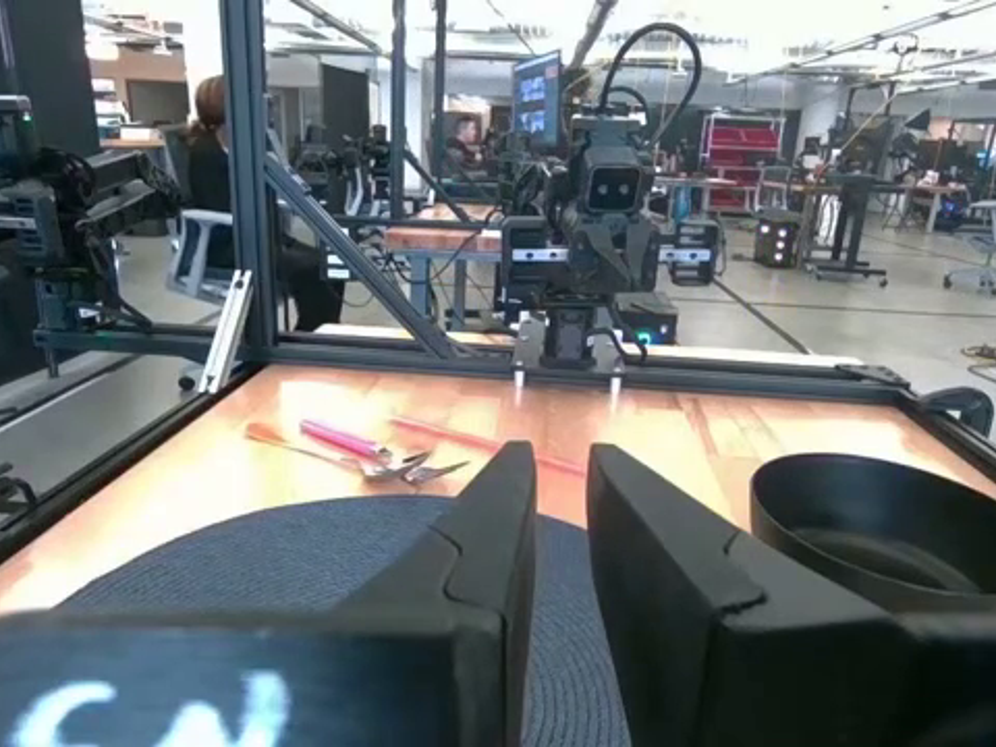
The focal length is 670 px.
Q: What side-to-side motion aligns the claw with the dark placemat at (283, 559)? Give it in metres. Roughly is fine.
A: left: 0.14 metres
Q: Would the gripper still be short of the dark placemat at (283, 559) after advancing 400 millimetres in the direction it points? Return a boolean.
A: false
